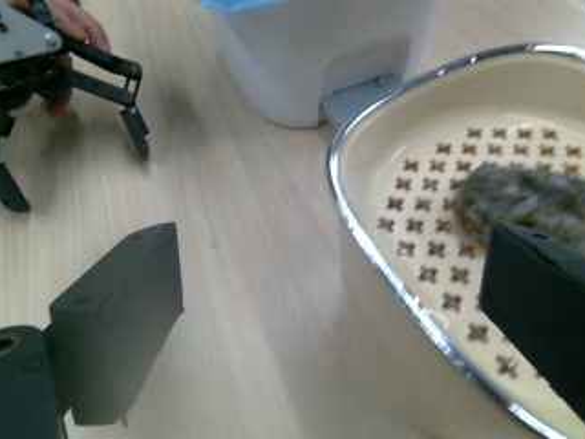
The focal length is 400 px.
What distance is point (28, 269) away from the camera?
27.4 centimetres

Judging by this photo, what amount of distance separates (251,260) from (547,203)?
0.177 m

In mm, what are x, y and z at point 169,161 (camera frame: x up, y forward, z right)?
(47, 322, -100)

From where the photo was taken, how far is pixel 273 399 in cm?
21.9

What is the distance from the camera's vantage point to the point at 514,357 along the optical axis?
0.128 m

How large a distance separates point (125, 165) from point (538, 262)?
0.314 metres

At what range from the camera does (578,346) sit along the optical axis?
0.064 metres

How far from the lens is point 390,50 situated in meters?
0.295

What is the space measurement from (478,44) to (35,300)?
0.438 metres

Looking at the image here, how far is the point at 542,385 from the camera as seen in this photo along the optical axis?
0.403ft

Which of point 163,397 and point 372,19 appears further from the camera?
point 372,19

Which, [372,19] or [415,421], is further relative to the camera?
[372,19]

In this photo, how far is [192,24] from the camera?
43.4cm

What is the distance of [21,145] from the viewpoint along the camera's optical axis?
34.3 centimetres

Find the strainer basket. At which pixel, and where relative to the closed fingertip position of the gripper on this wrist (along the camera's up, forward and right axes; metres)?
(384, 149), offset (0.036, 0.058, 0.030)

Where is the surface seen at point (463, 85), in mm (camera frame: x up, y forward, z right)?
(60, 175, 76)

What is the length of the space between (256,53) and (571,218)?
0.222 meters
